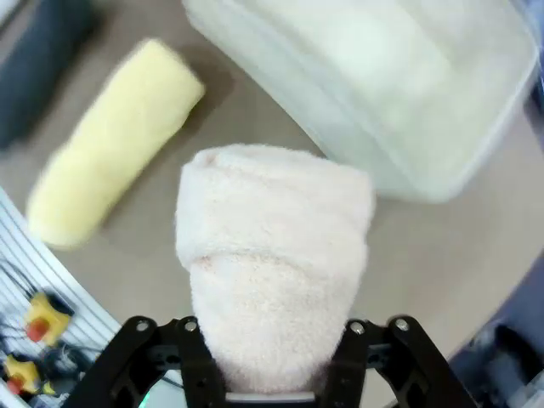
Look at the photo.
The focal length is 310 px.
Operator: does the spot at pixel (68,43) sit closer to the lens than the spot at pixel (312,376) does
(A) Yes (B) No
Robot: B
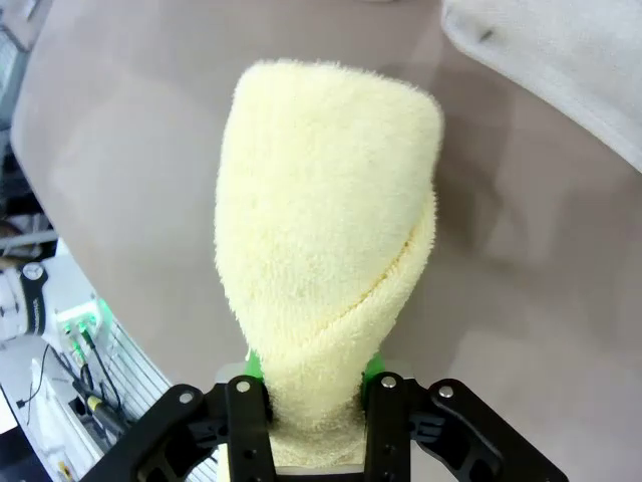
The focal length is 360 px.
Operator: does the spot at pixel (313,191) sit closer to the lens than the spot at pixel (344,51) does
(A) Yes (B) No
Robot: A
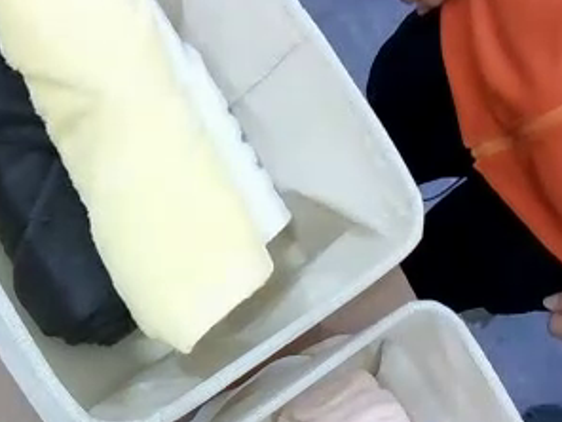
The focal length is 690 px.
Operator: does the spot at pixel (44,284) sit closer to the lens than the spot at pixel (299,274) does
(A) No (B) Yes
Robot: B
